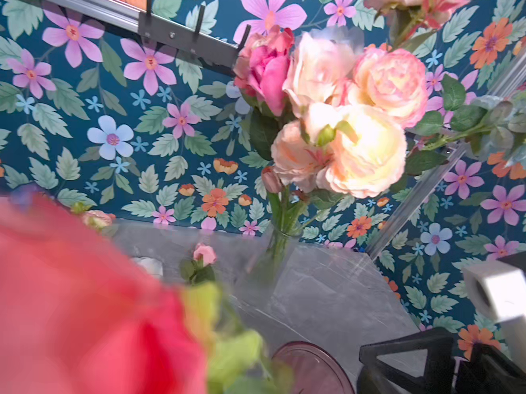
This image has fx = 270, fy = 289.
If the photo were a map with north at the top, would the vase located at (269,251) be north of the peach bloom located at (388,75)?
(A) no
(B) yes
(A) no
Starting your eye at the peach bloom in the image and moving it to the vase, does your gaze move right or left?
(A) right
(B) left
(B) left
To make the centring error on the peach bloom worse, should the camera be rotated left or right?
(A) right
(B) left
(B) left
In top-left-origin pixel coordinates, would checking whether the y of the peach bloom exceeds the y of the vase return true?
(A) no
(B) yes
(A) no
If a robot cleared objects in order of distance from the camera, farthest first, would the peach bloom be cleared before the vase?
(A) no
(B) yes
(A) no
